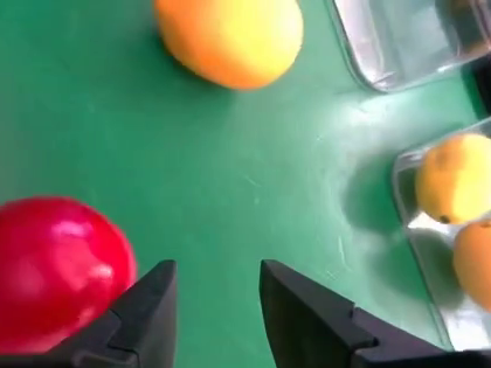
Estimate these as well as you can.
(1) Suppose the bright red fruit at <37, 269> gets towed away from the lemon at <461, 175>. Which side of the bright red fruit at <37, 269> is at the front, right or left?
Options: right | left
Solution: left
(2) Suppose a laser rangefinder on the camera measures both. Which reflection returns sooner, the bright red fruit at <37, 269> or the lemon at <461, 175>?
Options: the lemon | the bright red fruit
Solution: the bright red fruit
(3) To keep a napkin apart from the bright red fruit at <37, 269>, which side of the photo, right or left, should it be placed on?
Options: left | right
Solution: right
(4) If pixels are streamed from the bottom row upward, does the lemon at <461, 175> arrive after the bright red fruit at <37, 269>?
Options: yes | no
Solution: yes
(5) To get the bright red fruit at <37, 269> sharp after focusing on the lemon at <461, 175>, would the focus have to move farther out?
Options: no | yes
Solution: no
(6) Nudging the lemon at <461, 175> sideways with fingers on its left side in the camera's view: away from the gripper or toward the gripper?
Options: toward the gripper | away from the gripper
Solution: away from the gripper
